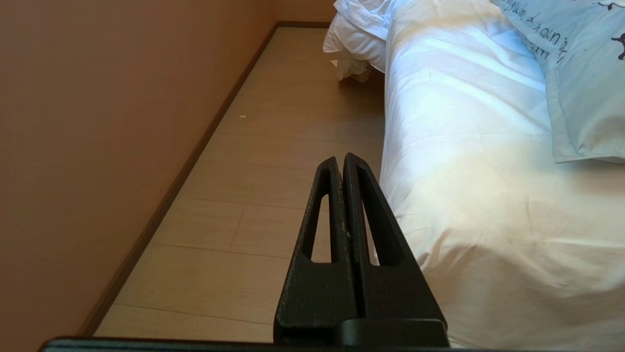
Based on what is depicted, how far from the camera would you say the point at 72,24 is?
707 millimetres

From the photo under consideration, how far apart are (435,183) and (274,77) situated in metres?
1.583

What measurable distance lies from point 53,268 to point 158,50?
69.7 centimetres

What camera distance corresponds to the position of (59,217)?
2.306 feet

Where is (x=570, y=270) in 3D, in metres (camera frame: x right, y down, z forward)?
(0.286, 0.100, 0.349)

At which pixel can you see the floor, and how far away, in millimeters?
(254, 162), 1300 millimeters

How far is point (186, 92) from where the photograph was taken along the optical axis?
1193 mm

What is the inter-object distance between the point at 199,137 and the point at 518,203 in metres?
1.208

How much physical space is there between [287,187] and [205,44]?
69.8cm

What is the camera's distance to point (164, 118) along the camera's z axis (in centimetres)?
106.6

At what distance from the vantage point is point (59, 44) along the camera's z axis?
681 mm

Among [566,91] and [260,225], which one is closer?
[566,91]

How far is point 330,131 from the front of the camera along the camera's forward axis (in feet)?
4.733

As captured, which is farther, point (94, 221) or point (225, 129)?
point (225, 129)

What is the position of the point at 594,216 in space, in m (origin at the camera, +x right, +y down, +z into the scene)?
(0.312, 0.040, 0.348)

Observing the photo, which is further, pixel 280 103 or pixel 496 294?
pixel 280 103

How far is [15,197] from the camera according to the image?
608 mm

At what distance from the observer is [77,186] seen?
746 mm
